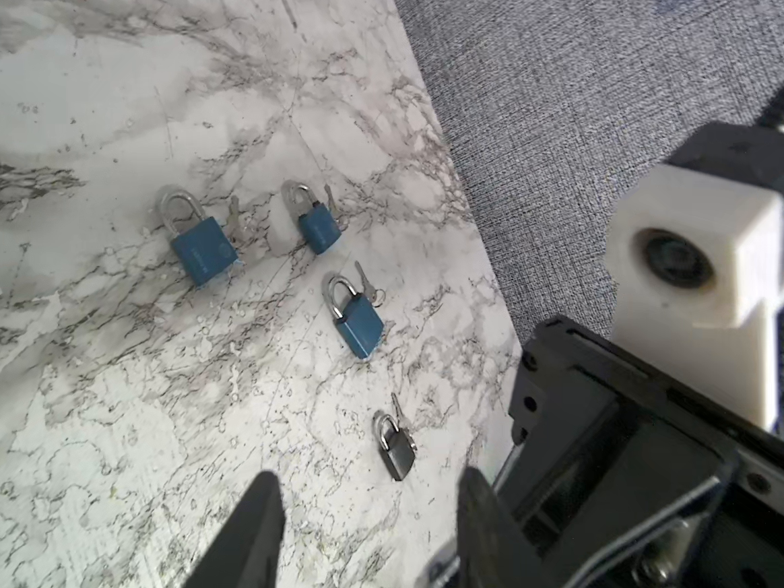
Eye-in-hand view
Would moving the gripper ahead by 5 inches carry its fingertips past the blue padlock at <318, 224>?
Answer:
No.
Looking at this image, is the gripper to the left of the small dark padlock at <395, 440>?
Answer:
Yes.
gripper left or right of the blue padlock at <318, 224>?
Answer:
Right.
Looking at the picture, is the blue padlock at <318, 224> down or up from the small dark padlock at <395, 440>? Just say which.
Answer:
Up.
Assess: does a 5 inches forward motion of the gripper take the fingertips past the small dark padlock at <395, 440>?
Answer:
No.
